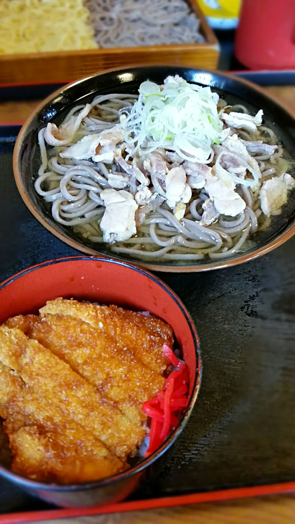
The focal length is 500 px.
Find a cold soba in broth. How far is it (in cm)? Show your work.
Pixel: (163, 173)
Edge pixels: (41, 167), (293, 180)
Span in the image = √((293 - 41)² + (180 - 167)²) = 252 px
Real span ≈ 18.7 cm
Distance = focal length × real span / span in the image = 500 × 18.7 / 252 = 37.1 cm
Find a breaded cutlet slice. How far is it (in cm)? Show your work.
Pixel: (99, 362)
Edge pixels: (37, 317), (151, 398)
Span in the image = √((151 - 37)² + (398 - 317)²) = 140 px
Real span ≈ 7.9 cm
Distance = focal length × real span / span in the image = 500 × 7.9 / 140 = 28.2 cm
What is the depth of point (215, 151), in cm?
38.3
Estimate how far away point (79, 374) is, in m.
0.284
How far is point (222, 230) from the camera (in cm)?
36.3
